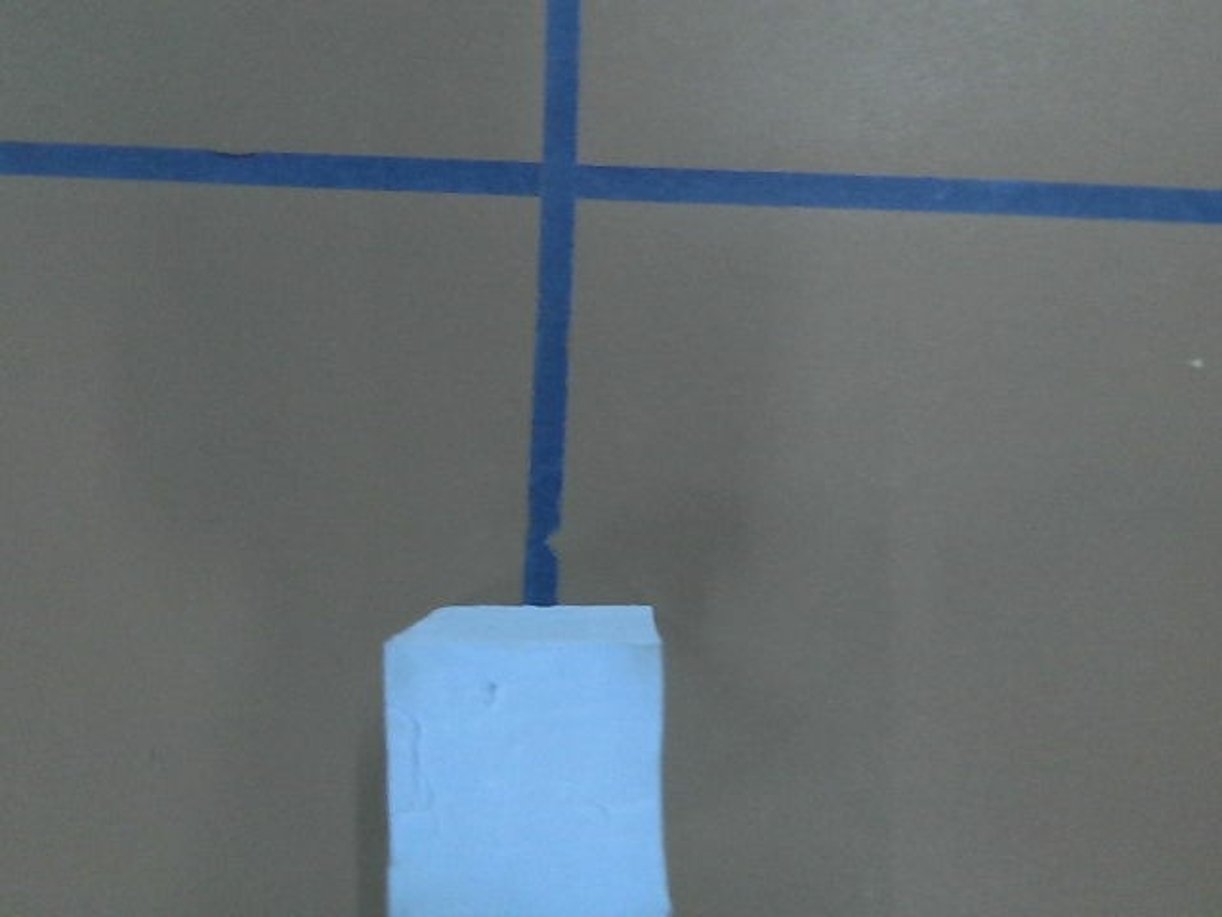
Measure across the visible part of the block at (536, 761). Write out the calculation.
True size ~ 5.6 cm
Edges: (386, 764), (659, 759)
Size in the image = sqrt((659 - 386)**2 + (764 - 759)**2) = 273 px
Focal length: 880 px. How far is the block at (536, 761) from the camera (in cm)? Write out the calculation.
Distance from the camera = focal length * true size / size in the image = 880 * 5.6 / 273 = 18.1 cm
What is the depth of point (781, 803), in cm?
23.9
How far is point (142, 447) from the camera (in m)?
0.247
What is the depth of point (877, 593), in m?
0.242
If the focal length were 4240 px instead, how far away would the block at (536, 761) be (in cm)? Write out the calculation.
Distance from the camera = focal length * true size / size in the image = 4240 * 5.6 / 273 = 87.0 cm
